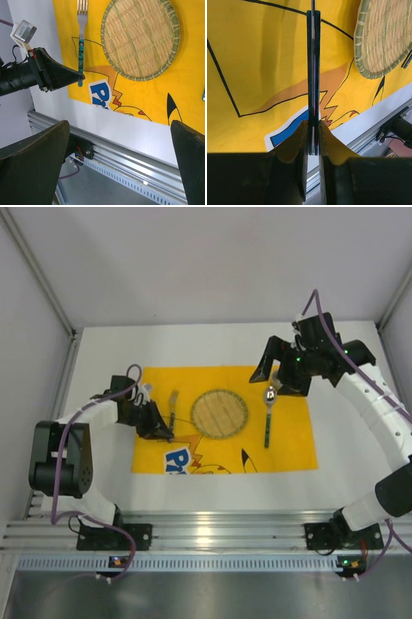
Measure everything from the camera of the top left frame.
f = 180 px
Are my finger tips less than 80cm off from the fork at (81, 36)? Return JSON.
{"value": true}
